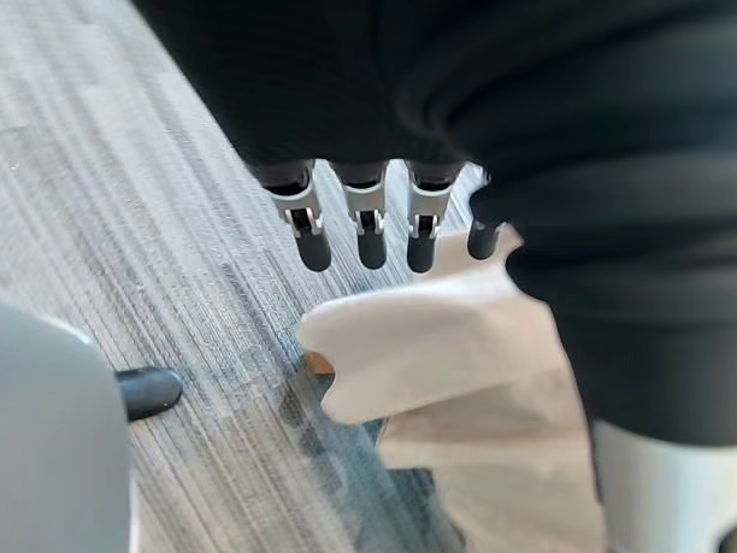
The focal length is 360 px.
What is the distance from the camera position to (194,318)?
523 millimetres

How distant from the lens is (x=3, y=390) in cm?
16.3

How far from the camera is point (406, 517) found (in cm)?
56.5

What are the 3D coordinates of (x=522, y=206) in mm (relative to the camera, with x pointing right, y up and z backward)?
(27, 12, -63)

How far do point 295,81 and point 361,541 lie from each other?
0.632m

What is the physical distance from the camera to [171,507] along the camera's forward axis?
0.463m

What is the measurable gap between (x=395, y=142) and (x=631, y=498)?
93mm

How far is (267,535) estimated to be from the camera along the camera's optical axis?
49.4cm

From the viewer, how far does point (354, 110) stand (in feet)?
0.260

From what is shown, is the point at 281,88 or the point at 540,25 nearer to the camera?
the point at 540,25

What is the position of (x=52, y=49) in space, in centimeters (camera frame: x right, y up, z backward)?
(-42.9, 30.7, -51.7)

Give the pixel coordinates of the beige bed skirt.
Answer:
(472, 396)

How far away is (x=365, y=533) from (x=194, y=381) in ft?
1.106

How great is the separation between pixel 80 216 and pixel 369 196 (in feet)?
1.676

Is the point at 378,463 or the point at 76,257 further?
the point at 378,463

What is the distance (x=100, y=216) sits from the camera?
0.506m

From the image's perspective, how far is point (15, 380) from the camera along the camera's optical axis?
6.60 inches

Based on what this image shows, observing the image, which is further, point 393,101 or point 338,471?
point 338,471
